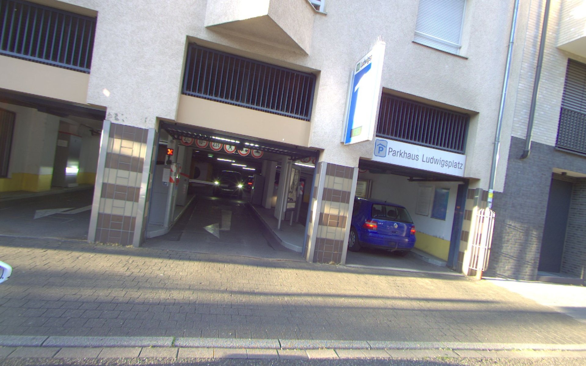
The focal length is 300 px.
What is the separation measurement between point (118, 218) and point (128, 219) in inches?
5.9

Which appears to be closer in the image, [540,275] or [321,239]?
[321,239]

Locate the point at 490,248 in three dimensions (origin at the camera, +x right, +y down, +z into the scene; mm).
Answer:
(4575, 1276, 7033)

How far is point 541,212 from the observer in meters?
7.67

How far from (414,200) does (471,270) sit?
3.13 meters

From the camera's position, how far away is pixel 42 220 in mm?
6329

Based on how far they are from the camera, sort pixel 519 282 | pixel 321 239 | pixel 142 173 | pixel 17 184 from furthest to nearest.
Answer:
pixel 17 184
pixel 519 282
pixel 321 239
pixel 142 173

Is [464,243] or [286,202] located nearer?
[464,243]

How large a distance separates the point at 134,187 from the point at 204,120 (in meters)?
1.69

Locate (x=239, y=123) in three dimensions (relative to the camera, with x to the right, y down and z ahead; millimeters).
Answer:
(-1063, -1257, 5841)

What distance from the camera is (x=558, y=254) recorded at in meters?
8.71

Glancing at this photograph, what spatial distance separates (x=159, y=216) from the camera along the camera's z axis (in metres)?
6.96

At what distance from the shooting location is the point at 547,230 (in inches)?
338

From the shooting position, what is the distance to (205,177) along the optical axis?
1277 inches

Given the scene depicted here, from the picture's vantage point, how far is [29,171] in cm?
891

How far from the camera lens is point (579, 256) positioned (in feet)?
27.5

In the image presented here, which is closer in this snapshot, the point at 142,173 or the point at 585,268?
the point at 142,173

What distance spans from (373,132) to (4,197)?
9051mm

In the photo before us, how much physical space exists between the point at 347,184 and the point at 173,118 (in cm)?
357

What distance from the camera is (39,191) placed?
9108mm

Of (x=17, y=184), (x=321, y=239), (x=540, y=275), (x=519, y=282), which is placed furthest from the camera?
(x=17, y=184)

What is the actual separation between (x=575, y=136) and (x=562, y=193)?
1632mm

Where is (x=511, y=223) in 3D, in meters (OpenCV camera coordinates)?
(5.39, 0.77, 7.46)
